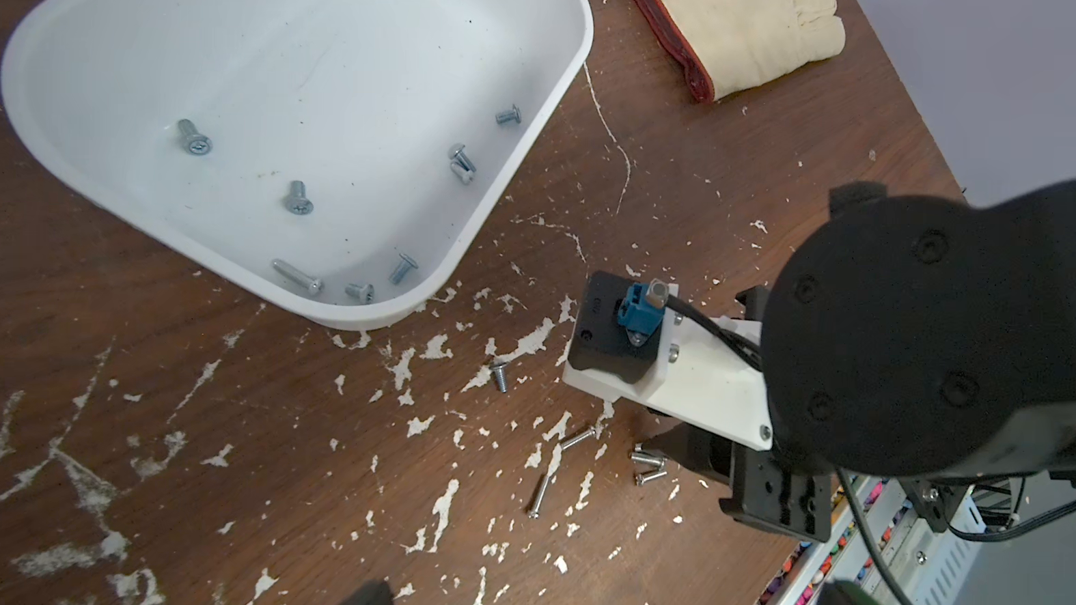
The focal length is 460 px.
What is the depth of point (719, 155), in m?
0.387
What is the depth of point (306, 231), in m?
0.240
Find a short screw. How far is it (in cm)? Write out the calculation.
Position in the image: (287, 271)
Opposite edges: (272, 266), (321, 290)
Apparent size = sqrt((321 - 272)**2 + (290 - 266)**2) = 55 px
Actual size ~ 2.6 cm
Depth = focal length * actual size / apparent size = 460 * 2.6 / 55 = 21.7 cm
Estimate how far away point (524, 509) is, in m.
0.259
